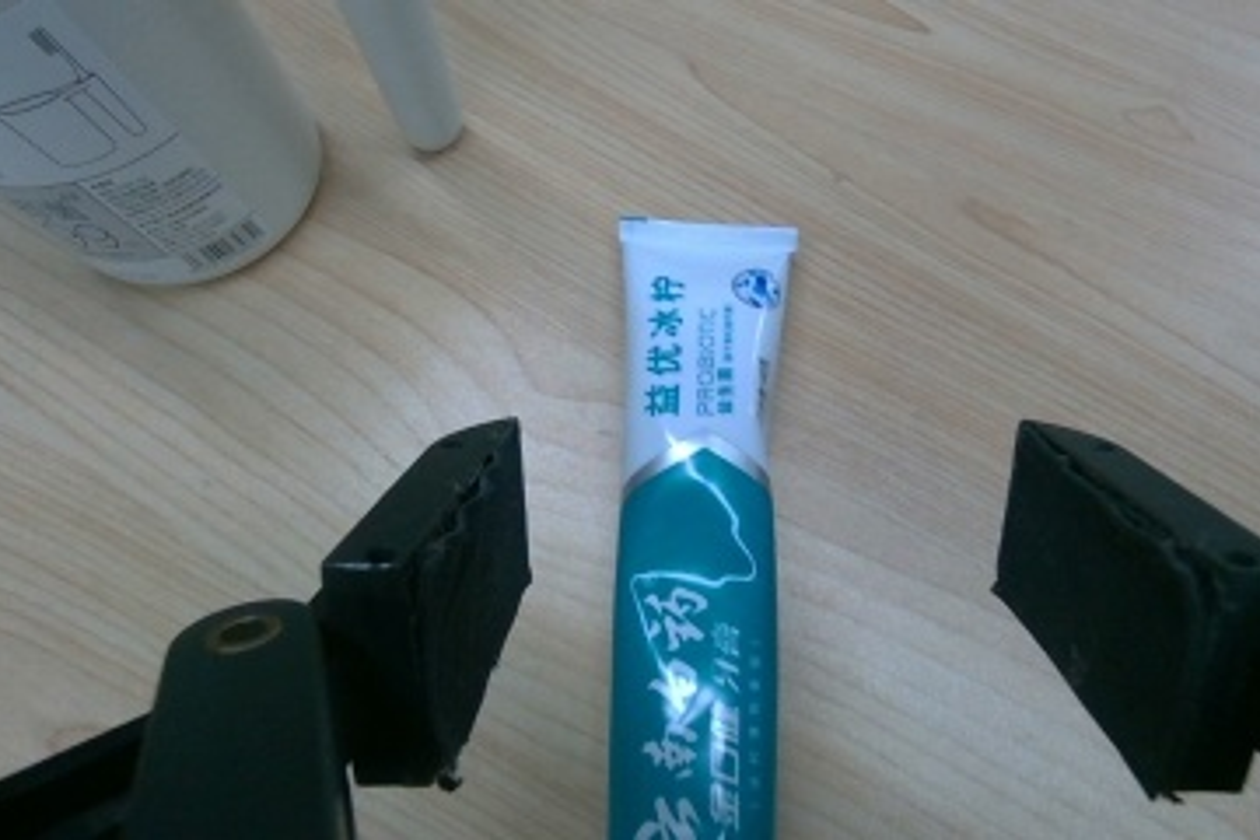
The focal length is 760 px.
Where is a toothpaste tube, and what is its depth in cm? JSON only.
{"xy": [691, 785], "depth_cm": 14.0}
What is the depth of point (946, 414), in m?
0.19
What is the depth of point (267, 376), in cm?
18.9
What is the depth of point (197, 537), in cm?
17.6
